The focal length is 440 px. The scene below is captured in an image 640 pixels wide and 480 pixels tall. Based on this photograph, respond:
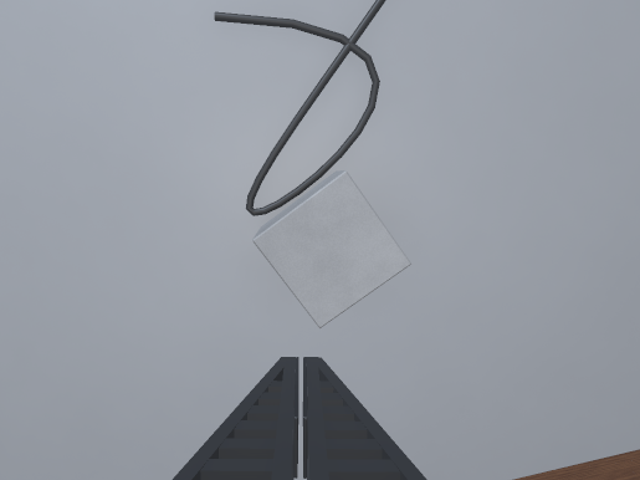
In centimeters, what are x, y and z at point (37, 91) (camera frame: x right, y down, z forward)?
(-16.2, -8.5, 25.0)

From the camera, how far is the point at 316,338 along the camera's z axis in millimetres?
281

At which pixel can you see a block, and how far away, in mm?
[331, 248], 215 mm

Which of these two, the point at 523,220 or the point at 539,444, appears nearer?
the point at 523,220

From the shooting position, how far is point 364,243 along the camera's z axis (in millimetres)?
216

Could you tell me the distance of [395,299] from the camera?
0.280 m

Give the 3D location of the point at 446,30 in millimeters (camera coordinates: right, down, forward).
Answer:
(72, -118, 258)

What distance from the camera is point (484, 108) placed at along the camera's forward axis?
0.871 ft

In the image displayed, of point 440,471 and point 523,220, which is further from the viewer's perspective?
point 440,471

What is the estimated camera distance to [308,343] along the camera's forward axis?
0.922 feet

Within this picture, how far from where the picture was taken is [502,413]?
29.6cm

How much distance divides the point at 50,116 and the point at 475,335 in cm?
29.1

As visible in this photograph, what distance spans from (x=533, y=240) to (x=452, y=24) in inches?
5.39

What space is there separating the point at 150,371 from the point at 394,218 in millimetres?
184

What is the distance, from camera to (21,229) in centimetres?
26.1

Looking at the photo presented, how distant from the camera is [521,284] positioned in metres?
0.283

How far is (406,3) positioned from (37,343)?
30.4 cm
